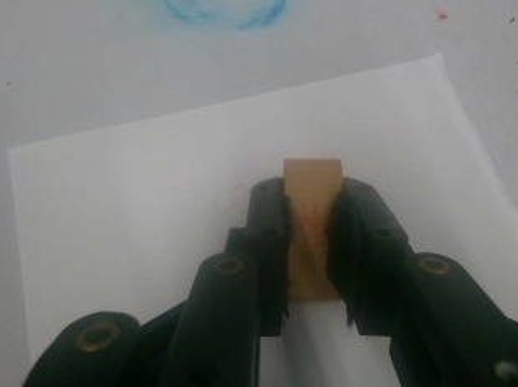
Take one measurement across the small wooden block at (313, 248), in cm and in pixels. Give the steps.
Physical span ~ 3.5 cm
Edge pixels: (313, 160), (313, 299)
Span in pixels = 299 - 160 = 139 px
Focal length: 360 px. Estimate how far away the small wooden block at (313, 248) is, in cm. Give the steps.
Depth = focal length * physical span / span in pixels = 360 * 3.5 / 139 = 9.1 cm
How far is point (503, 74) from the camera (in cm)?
13.5
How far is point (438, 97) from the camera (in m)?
0.130
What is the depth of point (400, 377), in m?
0.073
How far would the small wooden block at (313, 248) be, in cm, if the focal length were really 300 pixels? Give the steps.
Depth = focal length * physical span / span in pixels = 300 * 3.5 / 139 = 7.6 cm
